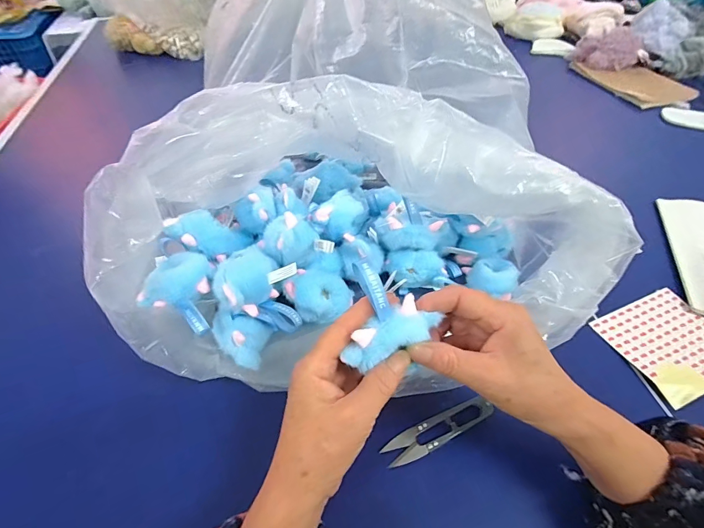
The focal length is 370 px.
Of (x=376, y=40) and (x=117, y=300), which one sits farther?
(x=376, y=40)

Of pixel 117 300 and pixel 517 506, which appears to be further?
pixel 117 300

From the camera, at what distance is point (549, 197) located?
0.319m

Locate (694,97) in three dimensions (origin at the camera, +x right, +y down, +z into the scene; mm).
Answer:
(648, -316, 707)

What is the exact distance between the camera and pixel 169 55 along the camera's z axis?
0.865 m

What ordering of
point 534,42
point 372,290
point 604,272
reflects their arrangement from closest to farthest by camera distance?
point 372,290
point 604,272
point 534,42

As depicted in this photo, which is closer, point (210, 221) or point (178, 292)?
point (178, 292)

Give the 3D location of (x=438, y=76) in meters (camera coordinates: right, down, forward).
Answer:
(0.099, -0.214, 0.427)

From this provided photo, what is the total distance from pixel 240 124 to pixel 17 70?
102.5 centimetres

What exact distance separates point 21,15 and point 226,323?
139.8 centimetres

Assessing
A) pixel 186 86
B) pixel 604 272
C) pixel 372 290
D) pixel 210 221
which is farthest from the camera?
pixel 186 86

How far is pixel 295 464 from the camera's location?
0.219 metres

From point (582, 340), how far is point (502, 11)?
1003 millimetres

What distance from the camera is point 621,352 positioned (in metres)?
0.371

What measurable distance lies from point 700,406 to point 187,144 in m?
0.509

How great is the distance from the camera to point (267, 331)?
1.122 ft

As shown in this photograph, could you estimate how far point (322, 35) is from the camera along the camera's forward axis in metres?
0.410

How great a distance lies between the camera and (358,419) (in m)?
0.226

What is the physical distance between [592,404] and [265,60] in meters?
0.526

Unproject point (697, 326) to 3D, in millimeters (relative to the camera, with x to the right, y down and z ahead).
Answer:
(363, 66, 392)

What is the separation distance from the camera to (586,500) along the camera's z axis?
0.283 m

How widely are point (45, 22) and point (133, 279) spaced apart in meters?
1.270

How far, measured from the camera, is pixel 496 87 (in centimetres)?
41.2
